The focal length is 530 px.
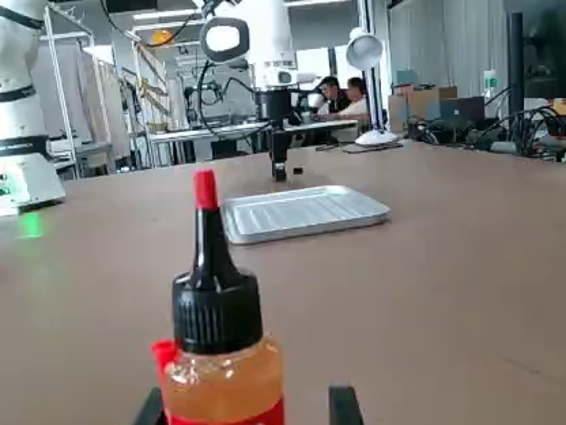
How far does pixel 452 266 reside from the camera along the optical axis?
0.436 m

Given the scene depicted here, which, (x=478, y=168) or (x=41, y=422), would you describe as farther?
(x=478, y=168)

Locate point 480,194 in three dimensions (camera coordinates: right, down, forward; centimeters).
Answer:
(26.8, -2.5, 71.0)

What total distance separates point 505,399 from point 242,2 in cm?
88.5

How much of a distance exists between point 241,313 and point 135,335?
0.271 metres

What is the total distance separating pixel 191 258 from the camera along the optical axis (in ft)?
1.843

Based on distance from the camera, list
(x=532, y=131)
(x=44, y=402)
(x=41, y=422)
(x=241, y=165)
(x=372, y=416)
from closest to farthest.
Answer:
(x=372, y=416)
(x=41, y=422)
(x=44, y=402)
(x=532, y=131)
(x=241, y=165)

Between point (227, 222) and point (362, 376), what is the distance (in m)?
0.444

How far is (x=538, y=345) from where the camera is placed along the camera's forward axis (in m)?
0.288

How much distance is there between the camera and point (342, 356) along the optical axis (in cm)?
30.5

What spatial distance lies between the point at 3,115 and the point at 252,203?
61.2 centimetres

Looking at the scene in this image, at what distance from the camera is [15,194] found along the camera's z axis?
1088mm

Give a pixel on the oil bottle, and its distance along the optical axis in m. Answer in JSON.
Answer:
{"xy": [218, 409], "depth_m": 0.122}

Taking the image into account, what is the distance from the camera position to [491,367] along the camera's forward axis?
0.896ft

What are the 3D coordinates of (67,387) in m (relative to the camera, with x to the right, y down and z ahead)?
(-0.127, 0.103, 0.308)

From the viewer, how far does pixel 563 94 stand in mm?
1359

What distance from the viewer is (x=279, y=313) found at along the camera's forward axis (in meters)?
0.380
